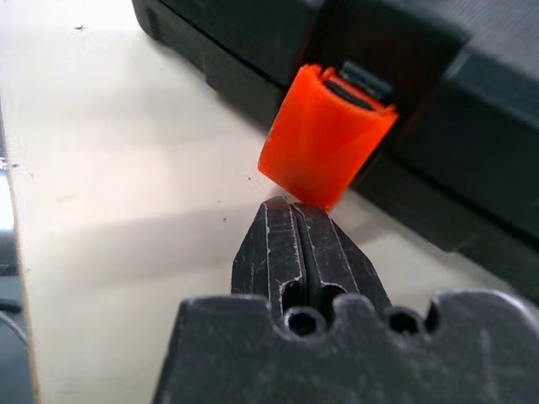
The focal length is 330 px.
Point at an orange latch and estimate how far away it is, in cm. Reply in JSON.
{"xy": [324, 139], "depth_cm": 8.3}
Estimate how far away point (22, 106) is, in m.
0.12
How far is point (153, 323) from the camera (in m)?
0.09
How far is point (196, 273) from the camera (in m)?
0.10
